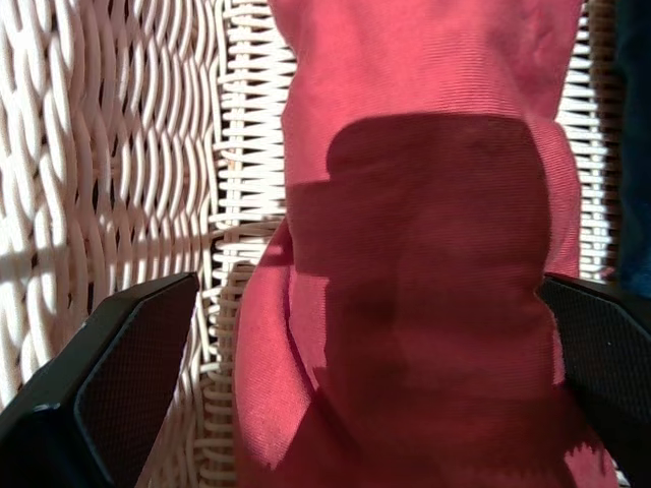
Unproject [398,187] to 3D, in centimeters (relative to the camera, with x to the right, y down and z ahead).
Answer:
(2.1, -1.7, 11.2)

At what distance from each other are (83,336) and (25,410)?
1.7 cm

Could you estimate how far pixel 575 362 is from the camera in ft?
0.29

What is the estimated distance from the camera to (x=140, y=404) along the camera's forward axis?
0.247 ft

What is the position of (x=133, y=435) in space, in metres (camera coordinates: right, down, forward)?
(-0.035, 0.035, 0.072)

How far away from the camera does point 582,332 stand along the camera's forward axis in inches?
3.39

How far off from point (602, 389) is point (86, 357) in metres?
0.10

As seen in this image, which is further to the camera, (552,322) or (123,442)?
(552,322)

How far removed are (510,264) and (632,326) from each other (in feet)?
0.11

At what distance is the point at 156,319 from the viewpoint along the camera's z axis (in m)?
0.08

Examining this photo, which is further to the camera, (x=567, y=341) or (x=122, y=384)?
(x=567, y=341)

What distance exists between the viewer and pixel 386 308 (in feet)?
0.35

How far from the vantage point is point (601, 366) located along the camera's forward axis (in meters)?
0.08

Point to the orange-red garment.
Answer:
[426,153]

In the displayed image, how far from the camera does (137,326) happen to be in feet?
0.25

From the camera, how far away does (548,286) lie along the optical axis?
0.10 meters
